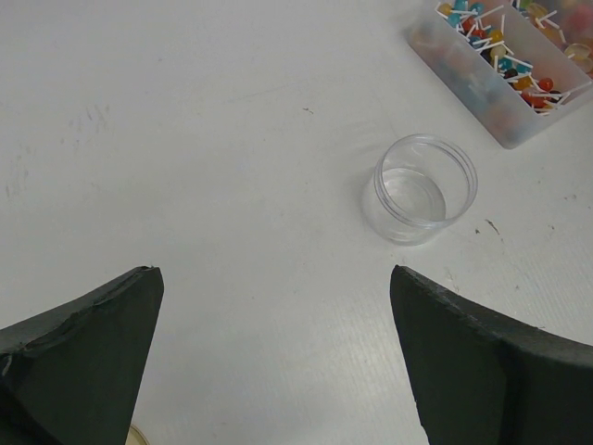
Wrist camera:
Q1. Along the line the hand is pointing, how far ahead of the fingertips does the cup near (x=421, y=189) lie (inches)? Reply in plain English.
A1. The fingertips would come level with the cup near (x=421, y=189) after a forward move of 7.8 inches.

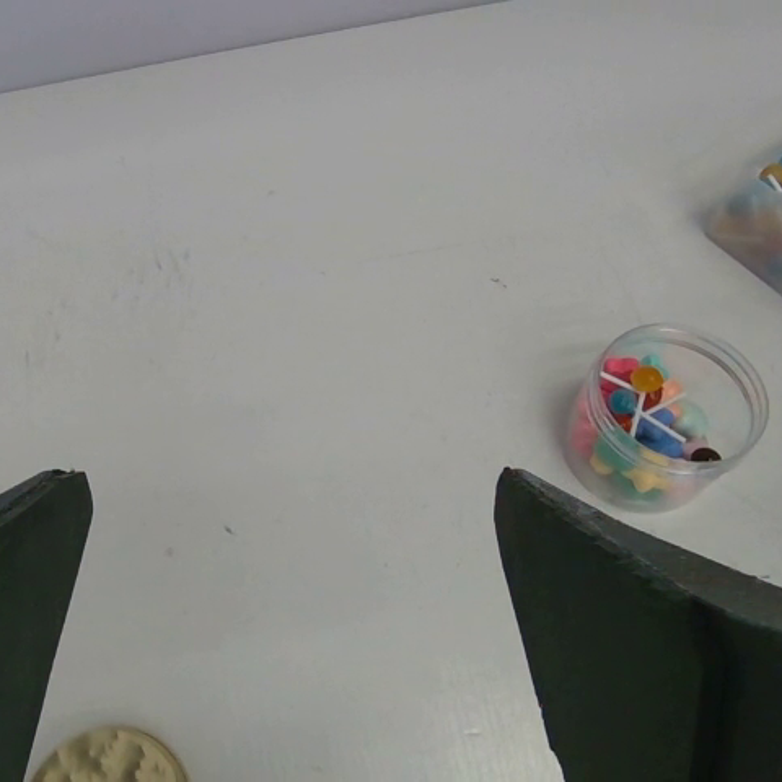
Q2. Along the line the hand is pointing, how far ahead of the fingertips does the small round cup near (x=699, y=419) lie (inches)? Reply in plain English.
A2. The fingertips would come level with the small round cup near (x=699, y=419) after a forward move of 5.8 inches.

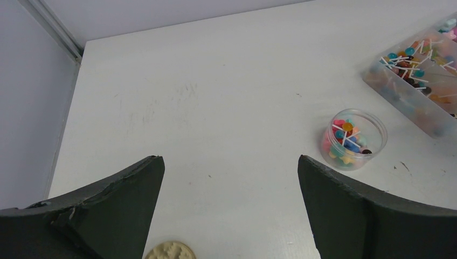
Q3. Along the line the hand is pointing, how far ahead of the fingertips does the small round cup near (x=350, y=147) lie (inches)? Reply in plain English.
A3. The fingertips would come level with the small round cup near (x=350, y=147) after a forward move of 5.4 inches.

